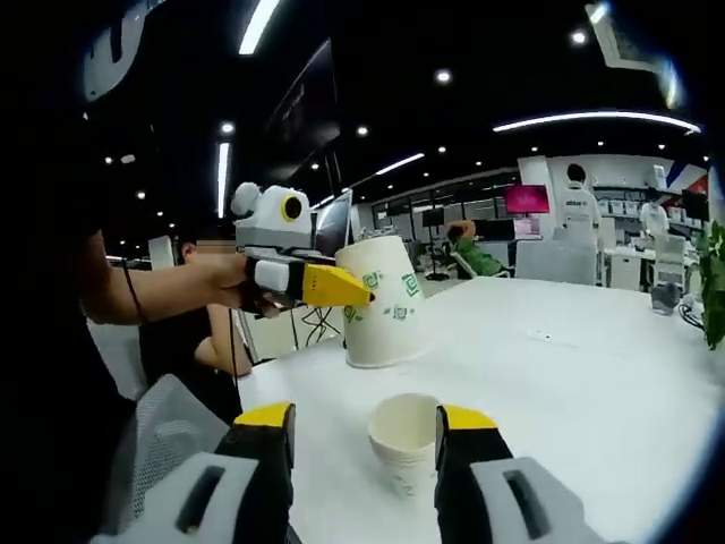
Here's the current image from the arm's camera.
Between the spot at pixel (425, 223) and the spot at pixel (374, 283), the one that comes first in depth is the spot at pixel (374, 283).
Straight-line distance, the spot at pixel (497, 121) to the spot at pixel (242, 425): 423.0 cm.
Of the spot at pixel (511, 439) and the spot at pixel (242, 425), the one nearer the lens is the spot at pixel (242, 425).
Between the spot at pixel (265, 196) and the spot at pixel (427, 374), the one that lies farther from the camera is the spot at pixel (427, 374).
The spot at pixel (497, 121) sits 255.1 cm from the camera.
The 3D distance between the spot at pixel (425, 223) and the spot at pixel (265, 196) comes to 458.1 cm.
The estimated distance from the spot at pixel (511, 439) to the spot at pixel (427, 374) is 22.0 cm.
